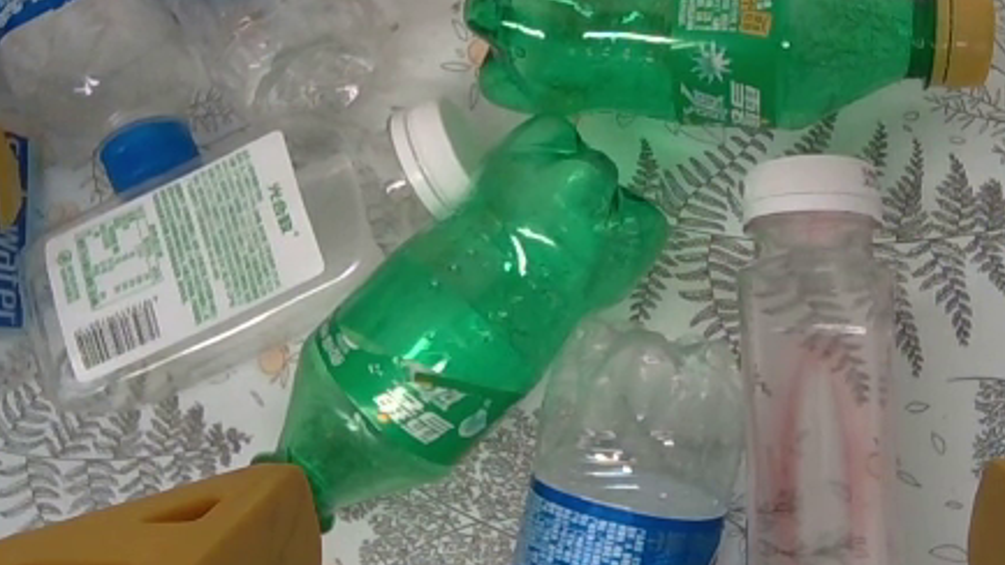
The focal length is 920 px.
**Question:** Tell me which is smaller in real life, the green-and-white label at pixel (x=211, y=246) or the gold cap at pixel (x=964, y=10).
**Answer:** gold cap

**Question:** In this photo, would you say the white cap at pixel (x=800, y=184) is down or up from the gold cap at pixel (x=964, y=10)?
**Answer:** down

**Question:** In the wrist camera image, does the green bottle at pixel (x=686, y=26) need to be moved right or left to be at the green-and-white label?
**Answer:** left

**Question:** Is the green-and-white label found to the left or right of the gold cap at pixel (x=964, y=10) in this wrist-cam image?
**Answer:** left

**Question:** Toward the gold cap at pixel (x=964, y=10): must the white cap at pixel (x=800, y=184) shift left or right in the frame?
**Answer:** right

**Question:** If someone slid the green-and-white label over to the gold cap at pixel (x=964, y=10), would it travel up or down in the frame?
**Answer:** up

